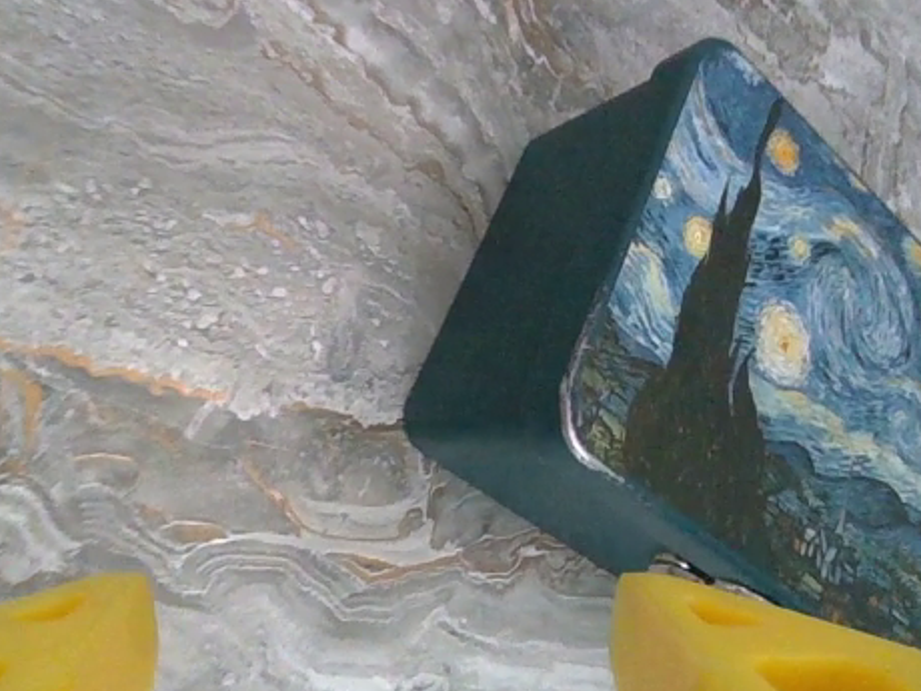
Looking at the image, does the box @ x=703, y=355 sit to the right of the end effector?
yes
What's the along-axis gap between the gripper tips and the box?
10 cm
